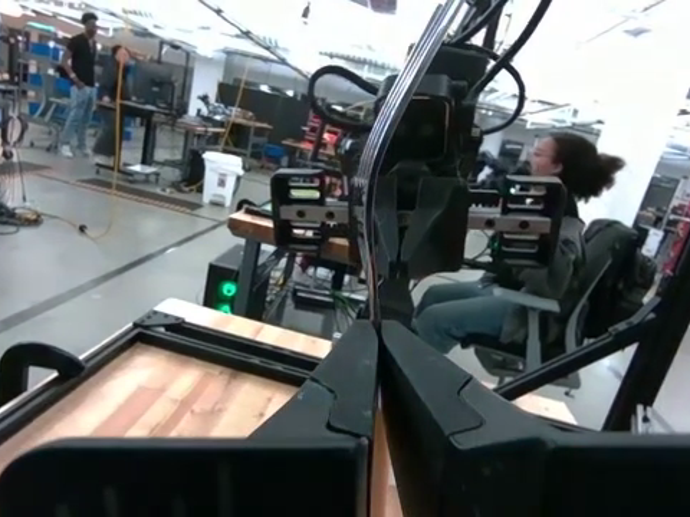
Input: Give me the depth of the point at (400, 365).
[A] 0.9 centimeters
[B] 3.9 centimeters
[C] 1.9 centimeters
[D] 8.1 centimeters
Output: [D] 8.1 centimeters
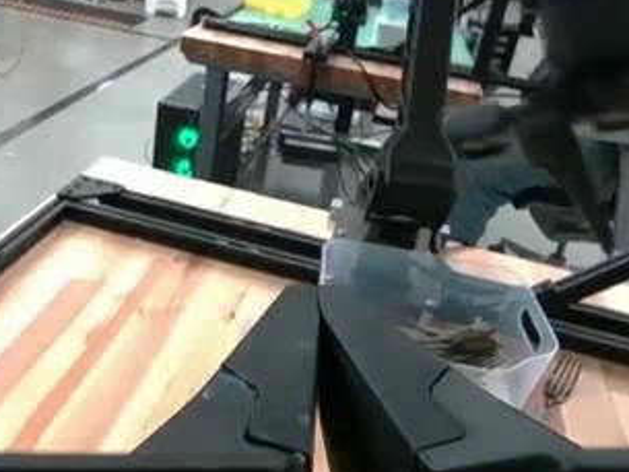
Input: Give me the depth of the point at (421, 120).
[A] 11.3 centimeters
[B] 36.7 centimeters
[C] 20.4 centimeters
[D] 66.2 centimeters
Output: [D] 66.2 centimeters
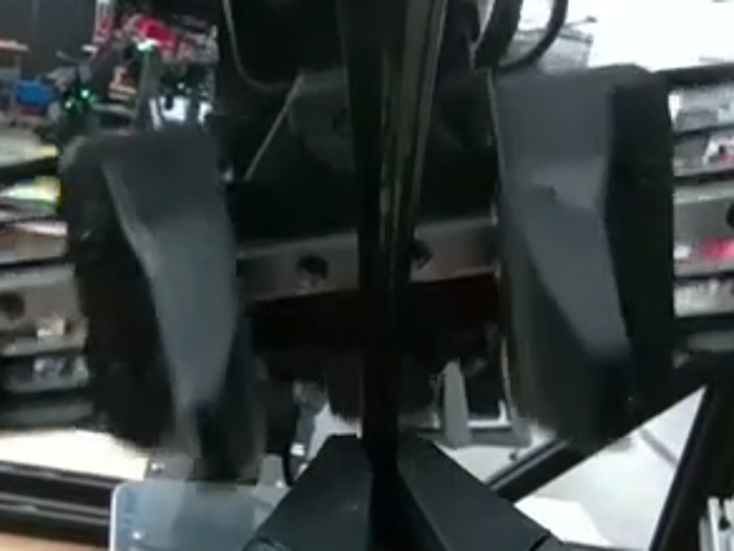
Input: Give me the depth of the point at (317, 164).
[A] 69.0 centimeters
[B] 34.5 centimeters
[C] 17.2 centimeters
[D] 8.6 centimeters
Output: [C] 17.2 centimeters
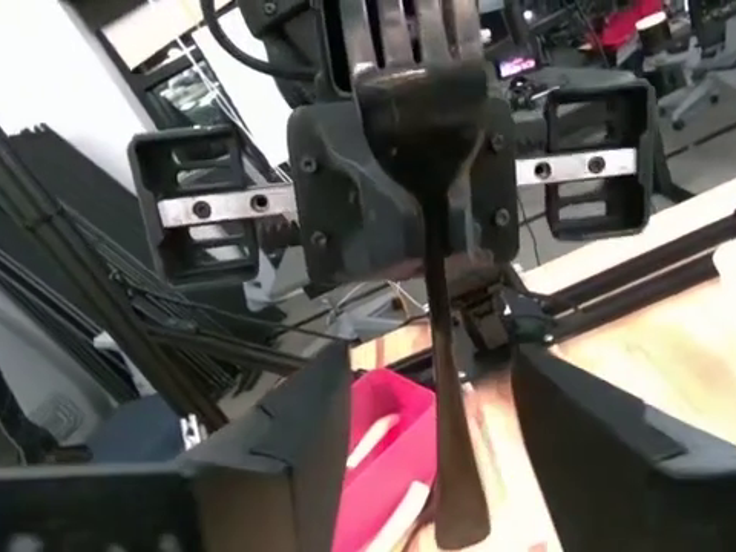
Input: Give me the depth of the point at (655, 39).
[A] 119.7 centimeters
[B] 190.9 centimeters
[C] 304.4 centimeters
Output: [B] 190.9 centimeters
